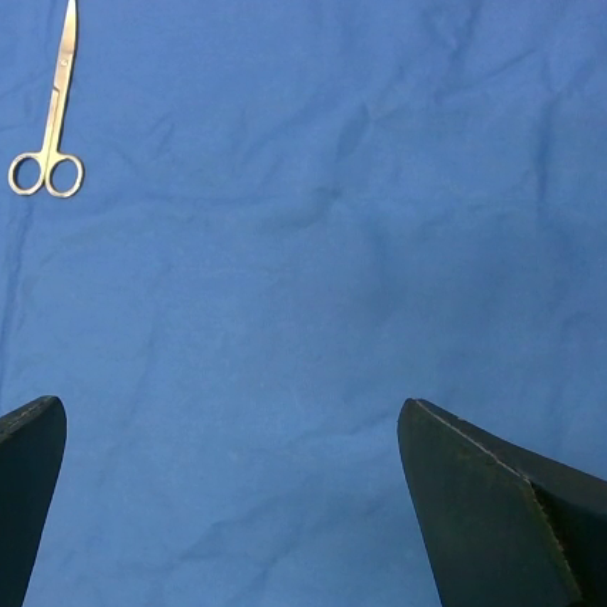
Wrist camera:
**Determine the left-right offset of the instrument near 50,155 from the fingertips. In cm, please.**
11.3cm left

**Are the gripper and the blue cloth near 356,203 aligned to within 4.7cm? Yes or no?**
no

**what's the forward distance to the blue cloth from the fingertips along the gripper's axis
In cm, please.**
around 16.7cm

